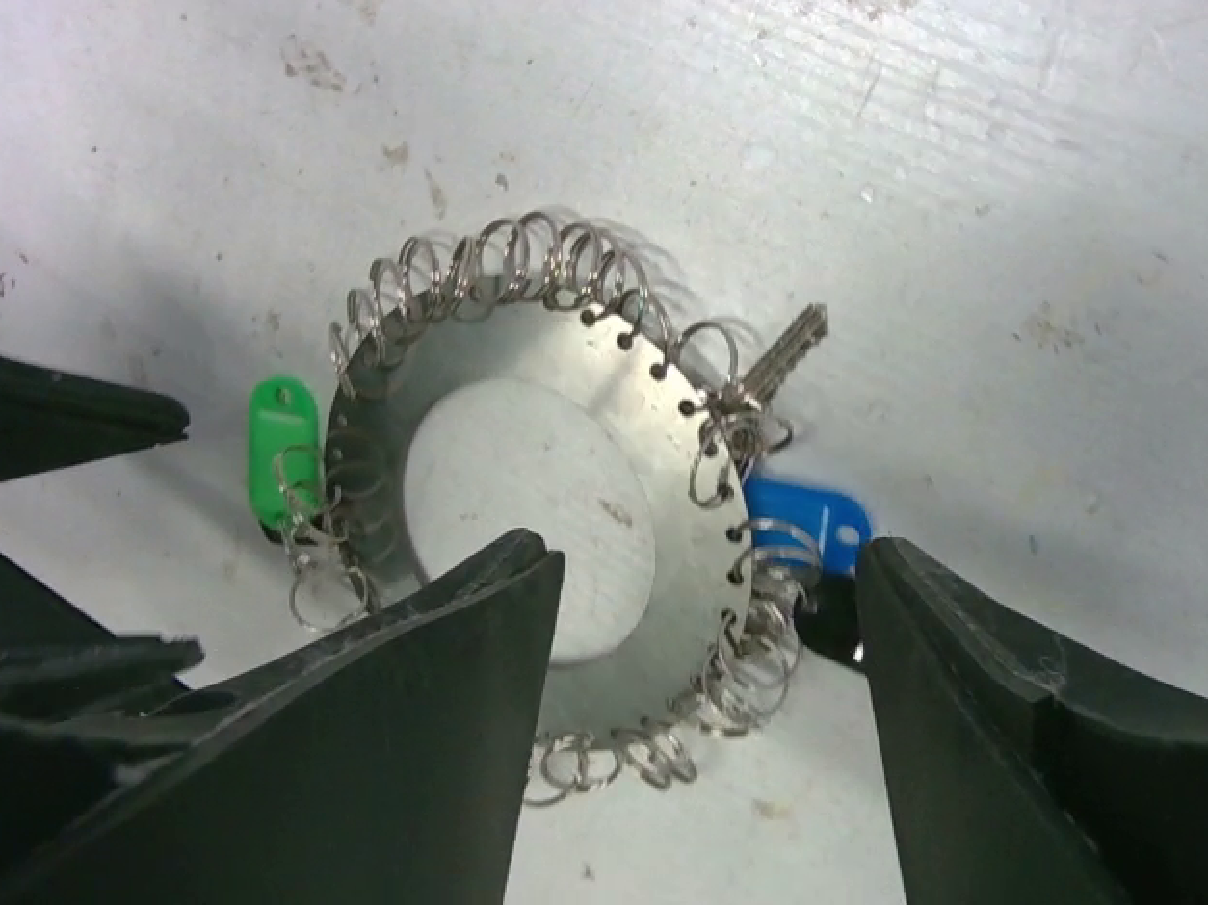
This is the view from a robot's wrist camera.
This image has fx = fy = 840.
Prompt: The green key at pixel x=286, y=451, length end to end in centimeters? Number only.
Response: 4.9

